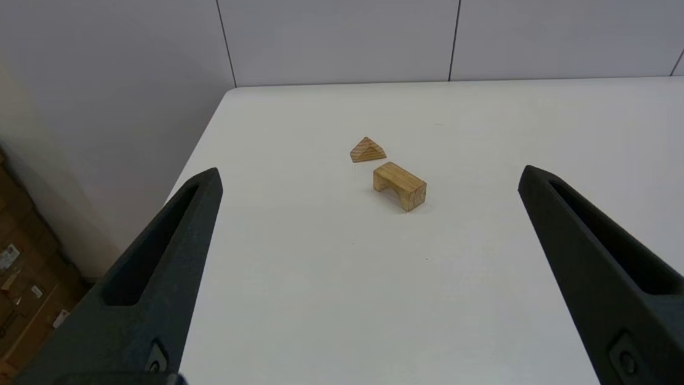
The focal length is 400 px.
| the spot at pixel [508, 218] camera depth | 0.452 m |
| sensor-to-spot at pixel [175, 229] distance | 0.095 m |
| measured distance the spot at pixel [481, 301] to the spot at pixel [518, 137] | 0.308 m |
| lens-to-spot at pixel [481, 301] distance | 0.369 m |
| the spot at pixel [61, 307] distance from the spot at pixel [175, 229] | 1.314 m |
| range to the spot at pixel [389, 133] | 0.594 m |
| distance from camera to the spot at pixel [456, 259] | 0.409 m |
